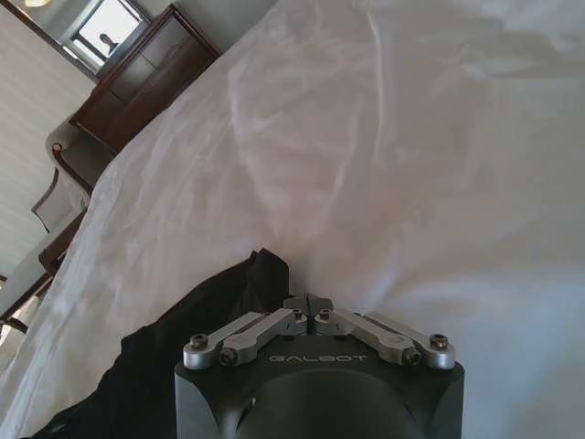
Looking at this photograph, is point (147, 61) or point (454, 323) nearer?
point (454, 323)

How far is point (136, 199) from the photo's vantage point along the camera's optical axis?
766mm

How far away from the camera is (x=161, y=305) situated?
410 mm

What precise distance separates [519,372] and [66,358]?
1.712 ft

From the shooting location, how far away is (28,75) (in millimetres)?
2827

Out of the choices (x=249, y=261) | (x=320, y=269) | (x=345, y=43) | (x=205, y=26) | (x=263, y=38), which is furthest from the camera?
(x=205, y=26)

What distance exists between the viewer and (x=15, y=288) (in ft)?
9.981

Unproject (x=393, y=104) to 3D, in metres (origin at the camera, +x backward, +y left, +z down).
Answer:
(-0.348, -0.102, -0.114)

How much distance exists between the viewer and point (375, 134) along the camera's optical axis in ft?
1.112

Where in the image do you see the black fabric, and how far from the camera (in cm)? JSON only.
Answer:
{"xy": [164, 365], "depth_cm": 32.5}

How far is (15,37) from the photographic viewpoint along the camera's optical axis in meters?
2.685

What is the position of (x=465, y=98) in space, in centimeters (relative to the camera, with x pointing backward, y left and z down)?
(-29.2, -14.5, -10.1)

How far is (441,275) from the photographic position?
21.5 centimetres

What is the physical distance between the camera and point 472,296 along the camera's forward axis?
19.6cm

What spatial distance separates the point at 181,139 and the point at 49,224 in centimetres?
329.9

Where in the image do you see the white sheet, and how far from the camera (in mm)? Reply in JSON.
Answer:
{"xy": [412, 165], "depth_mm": 285}

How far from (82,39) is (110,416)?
323.6 centimetres

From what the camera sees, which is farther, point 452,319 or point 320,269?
point 320,269

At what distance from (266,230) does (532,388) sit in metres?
0.258
